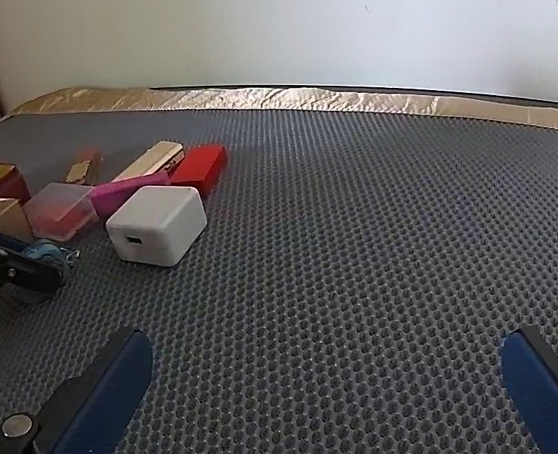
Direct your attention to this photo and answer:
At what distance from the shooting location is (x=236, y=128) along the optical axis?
0.428m

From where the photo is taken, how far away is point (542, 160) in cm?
27.8

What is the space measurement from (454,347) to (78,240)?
0.861 ft

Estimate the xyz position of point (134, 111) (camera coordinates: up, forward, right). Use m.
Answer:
(0.147, 0.546, -0.191)

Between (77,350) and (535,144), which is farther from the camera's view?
(535,144)

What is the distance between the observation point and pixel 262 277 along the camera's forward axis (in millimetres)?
238

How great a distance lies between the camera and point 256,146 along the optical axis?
0.379 meters

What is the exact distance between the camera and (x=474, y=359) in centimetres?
16.4

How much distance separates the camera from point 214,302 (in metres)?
0.229

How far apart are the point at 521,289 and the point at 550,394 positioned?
0.439 ft

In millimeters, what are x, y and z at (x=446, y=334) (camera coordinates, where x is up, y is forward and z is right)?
(-48, 182, 73)

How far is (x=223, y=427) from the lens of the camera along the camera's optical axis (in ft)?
0.540

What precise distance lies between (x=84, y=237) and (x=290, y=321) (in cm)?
18.4

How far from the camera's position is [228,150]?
0.383 metres

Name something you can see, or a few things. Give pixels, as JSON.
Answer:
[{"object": "grey mesh mat", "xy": [473, 264]}]

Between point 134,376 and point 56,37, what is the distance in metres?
0.796

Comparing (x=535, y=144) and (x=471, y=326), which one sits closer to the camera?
(x=471, y=326)
